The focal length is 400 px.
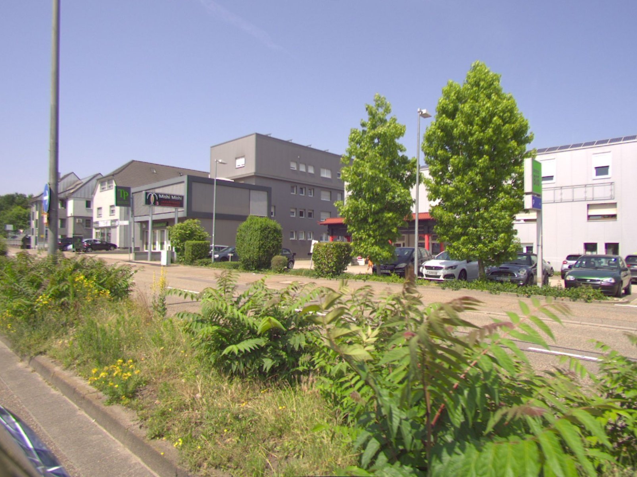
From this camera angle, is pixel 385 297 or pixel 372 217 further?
pixel 372 217

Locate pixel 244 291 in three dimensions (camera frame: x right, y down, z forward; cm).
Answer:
(-263, 185, 1434)

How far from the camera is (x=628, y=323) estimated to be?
27.8 ft

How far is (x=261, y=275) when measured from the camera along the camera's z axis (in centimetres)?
2141

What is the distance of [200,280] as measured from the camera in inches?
744

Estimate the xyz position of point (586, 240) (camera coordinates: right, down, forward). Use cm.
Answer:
(1921, 14, 2759)

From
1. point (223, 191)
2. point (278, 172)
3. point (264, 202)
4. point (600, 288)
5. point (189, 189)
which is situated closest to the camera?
point (600, 288)

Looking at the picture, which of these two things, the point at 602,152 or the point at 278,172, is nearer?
the point at 602,152

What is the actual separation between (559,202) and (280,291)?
79.8ft

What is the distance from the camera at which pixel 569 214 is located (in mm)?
28387

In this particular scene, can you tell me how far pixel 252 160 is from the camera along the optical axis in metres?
45.7

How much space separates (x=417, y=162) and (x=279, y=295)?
7.46 m

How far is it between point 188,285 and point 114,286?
8.48 m

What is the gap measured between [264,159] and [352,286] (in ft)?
108

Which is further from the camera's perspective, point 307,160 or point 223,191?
point 307,160

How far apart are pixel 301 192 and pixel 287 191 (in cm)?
587

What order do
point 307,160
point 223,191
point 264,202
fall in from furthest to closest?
point 307,160
point 264,202
point 223,191

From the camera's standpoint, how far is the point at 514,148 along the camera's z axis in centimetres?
1237

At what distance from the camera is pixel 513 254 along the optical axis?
12837 millimetres

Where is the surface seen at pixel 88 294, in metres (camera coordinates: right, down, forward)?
(-3.96, 0.94, 7.06)

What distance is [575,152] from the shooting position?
28199 mm

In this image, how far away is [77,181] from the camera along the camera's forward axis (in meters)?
75.3

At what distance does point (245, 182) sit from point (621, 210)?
35.7m
